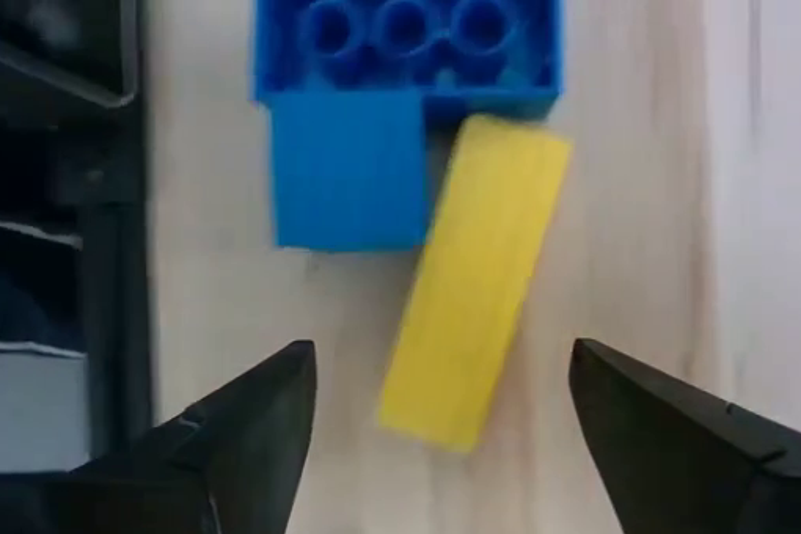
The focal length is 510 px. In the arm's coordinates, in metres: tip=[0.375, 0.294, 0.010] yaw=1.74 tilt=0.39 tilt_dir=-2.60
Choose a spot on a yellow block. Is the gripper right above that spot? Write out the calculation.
Yellow block: pixel (509, 157)
Going straight down, the gripper lands at: (458, 366)
Offset right in the image ≈ 0.011 m
Offset up in the image ≈ 0.045 m
Image right, in the arm's axes = (cos(yaw), sin(yaw)) = (cos(1.74), sin(1.74)) = (-0.168, 0.986)
Image up, in the arm's axes = (-sin(yaw), cos(yaw)) = (-0.986, -0.168)
Move = offset right × image right + offset up × image up = 0.011 × (-0.168, 0.986) + 0.045 × (-0.986, -0.168) = (-0.046, 0.003) m
Target = tip + move = (0.375, 0.294) + (-0.046, 0.003) = (0.329, 0.297) m
Distance to move = √((-0.046)² + 0.003²) = 0.046 m
Lined up (within 0.02 m)? 0.046 ≥ 0.02, so no
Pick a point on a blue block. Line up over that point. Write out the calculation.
Blue block: pixel (349, 175)
Going straight down, the gripper lands at: (458, 366)
Offset right in the image ≈ -0.020 m
Offset up in the image ≈ 0.039 m
Image right, in the arm's axes = (cos(yaw), sin(yaw)) = (cos(1.74), sin(1.74)) = (-0.168, 0.986)
Image up, in the arm's axes = (-sin(yaw), cos(yaw)) = (-0.986, -0.168)
Move = offset right × image right + offset up × image up = -0.020 × (-0.168, 0.986) + 0.039 × (-0.986, -0.168) = (-0.035, -0.026) m
Target = tip + move = (0.375, 0.294) + (-0.035, -0.026) = (0.340, 0.268) m
Distance to move = √((-0.035)² + (-0.026)²) = 0.044 m
Already lined up (within 0.02 m)? 0.044 ≥ 0.02, so no
